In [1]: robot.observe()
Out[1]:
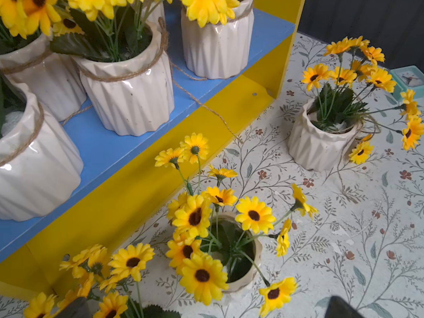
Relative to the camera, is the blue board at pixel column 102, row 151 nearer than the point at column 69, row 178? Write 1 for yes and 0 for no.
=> 0
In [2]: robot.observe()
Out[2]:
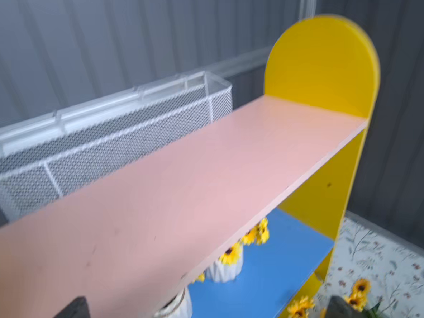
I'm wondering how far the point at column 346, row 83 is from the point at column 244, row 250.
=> 35.8 cm
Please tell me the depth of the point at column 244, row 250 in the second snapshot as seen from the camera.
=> 52.7 cm
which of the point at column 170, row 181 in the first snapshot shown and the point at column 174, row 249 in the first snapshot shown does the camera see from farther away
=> the point at column 170, row 181 in the first snapshot shown
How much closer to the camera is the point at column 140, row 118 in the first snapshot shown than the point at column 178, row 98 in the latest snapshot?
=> 24.5 cm
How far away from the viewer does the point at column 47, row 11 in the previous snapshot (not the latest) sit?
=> 13.1 cm
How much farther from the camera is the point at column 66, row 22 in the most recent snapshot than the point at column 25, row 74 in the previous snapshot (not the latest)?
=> 12.5 cm
